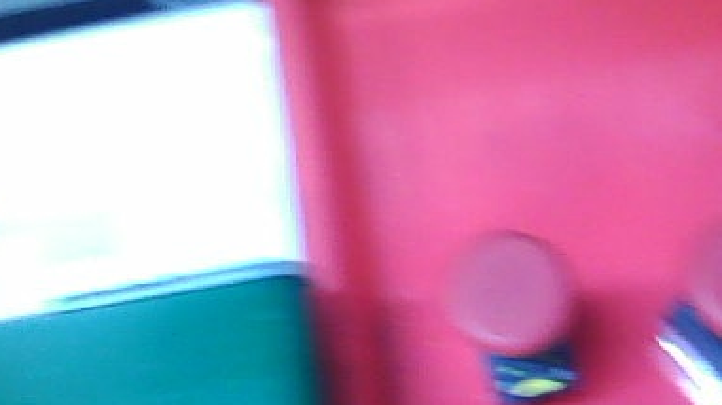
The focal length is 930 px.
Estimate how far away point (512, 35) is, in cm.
38.9
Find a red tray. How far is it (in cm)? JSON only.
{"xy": [601, 52], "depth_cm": 38.2}
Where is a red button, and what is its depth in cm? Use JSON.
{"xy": [512, 303], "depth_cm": 27.0}
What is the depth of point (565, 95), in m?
0.378
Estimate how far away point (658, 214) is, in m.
0.358
